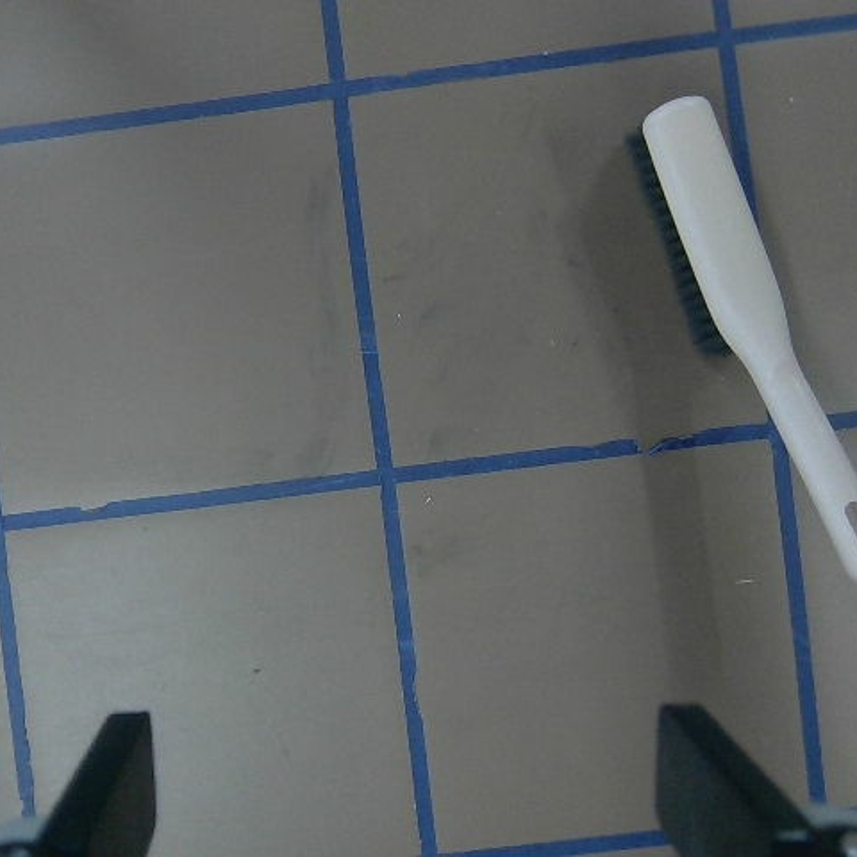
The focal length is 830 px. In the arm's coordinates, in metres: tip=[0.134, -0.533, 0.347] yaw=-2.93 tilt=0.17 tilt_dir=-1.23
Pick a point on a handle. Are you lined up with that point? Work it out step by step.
Handle: at (848, 516)
Going straight down, the gripper lands at: (378, 560)
Offset right in the image ≈ 0.237 m
Offset up in the image ≈ 0.026 m
Image right, in the arm's axes = (cos(yaw), sin(yaw)) = (cos(-2.93), sin(-2.93)) = (-0.978, -0.210)
Image up, in the arm's axes = (-sin(yaw), cos(yaw)) = (0.210, -0.978)
Move = offset right × image right + offset up × image up = 0.237 × (-0.978, -0.210) + 0.026 × (0.210, -0.978) = (-0.226, -0.075) m
New position = tip + move = (0.134, -0.533) + (-0.226, -0.075) = (-0.092, -0.608) m
Length of the move = √((-0.226)² + (-0.075)²) = 0.238 m
Lined up (within 0.02 m)? 0.238 ≥ 0.02, so no
